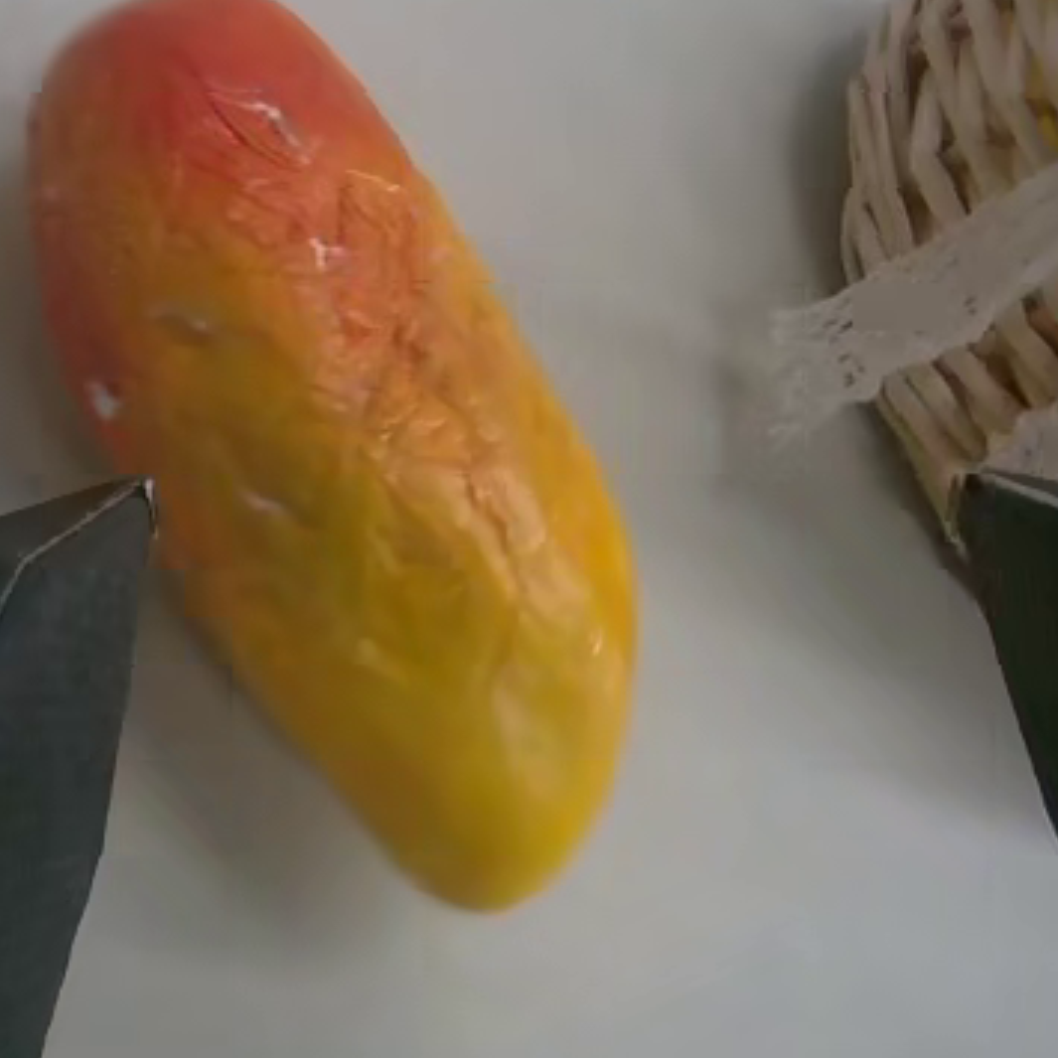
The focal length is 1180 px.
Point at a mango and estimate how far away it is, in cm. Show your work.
Location: (287, 344)
Edges: (94, 24), (571, 849)
Size in pixels = sqrt((571 - 94)^2 + (849 - 24)^2) = 953 px
Real size ≈ 10.6 cm
Depth = focal length * real size / size in pixels = 1180 * 10.6 / 953 = 13.1 cm
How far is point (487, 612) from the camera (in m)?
0.12
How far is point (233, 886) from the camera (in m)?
0.13
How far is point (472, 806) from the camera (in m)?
0.12
